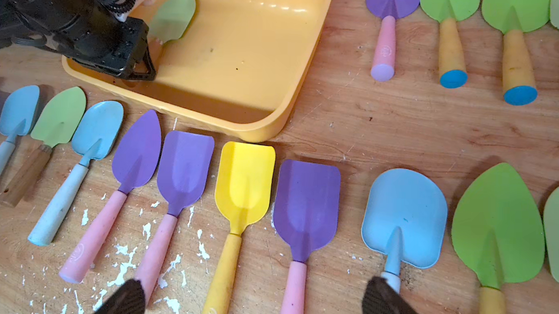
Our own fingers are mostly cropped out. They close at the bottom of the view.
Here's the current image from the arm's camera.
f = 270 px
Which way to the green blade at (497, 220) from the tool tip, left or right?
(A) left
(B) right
(B) right
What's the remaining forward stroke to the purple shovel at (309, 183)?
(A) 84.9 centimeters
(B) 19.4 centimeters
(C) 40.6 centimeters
(B) 19.4 centimeters
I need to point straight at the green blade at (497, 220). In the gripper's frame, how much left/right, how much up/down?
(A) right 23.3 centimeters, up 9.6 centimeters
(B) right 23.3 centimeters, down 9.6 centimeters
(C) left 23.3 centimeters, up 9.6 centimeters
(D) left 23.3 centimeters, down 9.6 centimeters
(B) right 23.3 centimeters, down 9.6 centimeters
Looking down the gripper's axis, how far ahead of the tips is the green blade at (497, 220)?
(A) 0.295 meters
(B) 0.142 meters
(B) 0.142 meters
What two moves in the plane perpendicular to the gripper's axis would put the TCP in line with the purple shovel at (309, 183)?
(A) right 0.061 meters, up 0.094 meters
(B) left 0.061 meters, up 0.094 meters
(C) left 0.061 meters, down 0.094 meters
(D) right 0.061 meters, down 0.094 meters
(D) right 0.061 meters, down 0.094 meters
